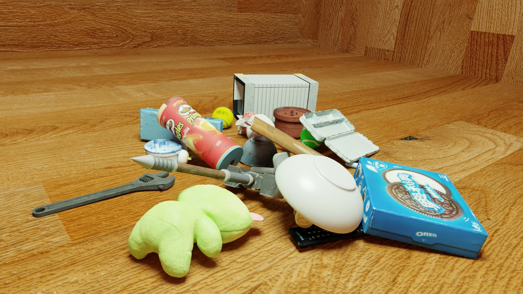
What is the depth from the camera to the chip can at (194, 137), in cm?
88.9
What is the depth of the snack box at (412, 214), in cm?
73.8
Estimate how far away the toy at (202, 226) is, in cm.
61.1
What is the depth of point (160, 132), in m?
0.987
